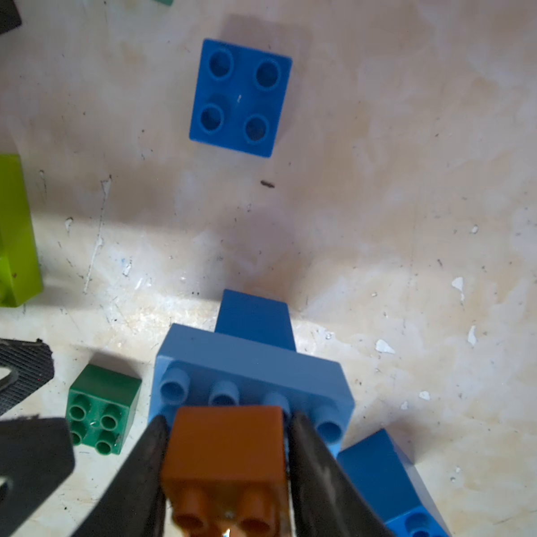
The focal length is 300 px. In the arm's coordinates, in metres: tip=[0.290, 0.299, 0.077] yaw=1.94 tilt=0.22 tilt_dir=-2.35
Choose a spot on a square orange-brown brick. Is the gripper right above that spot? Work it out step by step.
Square orange-brown brick: pixel (223, 476)
Spot straight below the gripper: (229, 430)
Offset right in the picture: about 0.000 m
Offset up in the picture: about 0.006 m (measured in the arm's xy plane; from this camera angle, the point appears below the landing spot)
Picture right, in the arm's axes = (cos(yaw), sin(yaw)) = (cos(1.94), sin(1.94)) = (-0.361, 0.933)
Picture up, in the arm's axes = (-sin(yaw), cos(yaw)) = (-0.933, -0.361)
Move = offset right * picture right + offset up * picture up = 0.000 * (-0.361, 0.933) + 0.006 * (-0.933, -0.361) = (-0.006, -0.002) m
New position = tip + move = (0.290, 0.299) + (-0.006, -0.002) = (0.284, 0.297) m
Distance to move = sqrt((-0.006)^2 + (-0.002)^2) = 0.006 m
Lined up (within 0.02 m)? 0.006 < 0.02, so yes
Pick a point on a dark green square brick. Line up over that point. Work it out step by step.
Dark green square brick: pixel (104, 392)
Spot straight below the gripper: (229, 430)
Offset right in the picture: about -0.069 m
Offset up in the picture: about -0.028 m (measured in the arm's xy plane; from this camera angle, the point appears above the landing spot)
Picture right, in the arm's axes = (cos(yaw), sin(yaw)) = (cos(1.94), sin(1.94)) = (-0.361, 0.933)
Picture up, in the arm's axes = (-sin(yaw), cos(yaw)) = (-0.933, -0.361)
Move = offset right * picture right + offset up * picture up = -0.069 * (-0.361, 0.933) + (-0.028) * (-0.933, -0.361) = (0.051, -0.054) m
New position = tip + move = (0.290, 0.299) + (0.051, -0.054) = (0.341, 0.245) m
Distance to move = sqrt(0.051^2 + (-0.054)^2) = 0.074 m
Lined up already (within 0.02 m)? 0.074 >= 0.02, so no
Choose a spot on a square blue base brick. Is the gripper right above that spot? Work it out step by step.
Square blue base brick: pixel (244, 77)
Spot straight below the gripper: (229, 430)
Offset right in the picture: about 0.001 m
Offset up in the picture: about 0.103 m
Picture right, in the arm's axes = (cos(yaw), sin(yaw)) = (cos(1.94), sin(1.94)) = (-0.361, 0.933)
Picture up, in the arm's axes = (-sin(yaw), cos(yaw)) = (-0.933, -0.361)
Move = offset right * picture right + offset up * picture up = 0.001 * (-0.361, 0.933) + 0.103 * (-0.933, -0.361) = (-0.096, -0.036) m
New position = tip + move = (0.290, 0.299) + (-0.096, -0.036) = (0.194, 0.263) m
Distance to move = sqrt((-0.096)^2 + (-0.036)^2) = 0.103 m
Lined up (within 0.02 m)? 0.103 >= 0.02, so no
